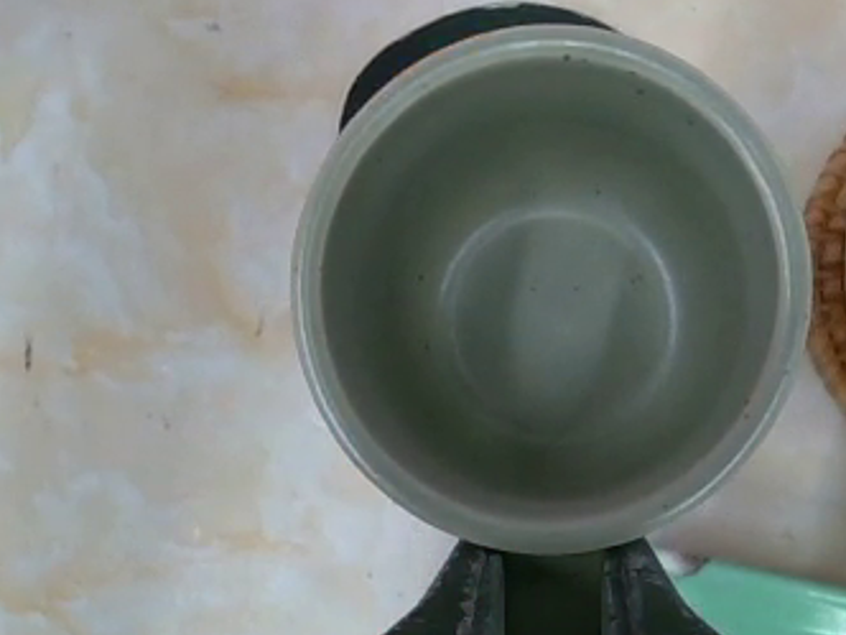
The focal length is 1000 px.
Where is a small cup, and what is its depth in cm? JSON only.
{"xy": [546, 284], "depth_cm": 13.9}
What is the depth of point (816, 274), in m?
0.232
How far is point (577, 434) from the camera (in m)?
0.138
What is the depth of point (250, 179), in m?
0.240
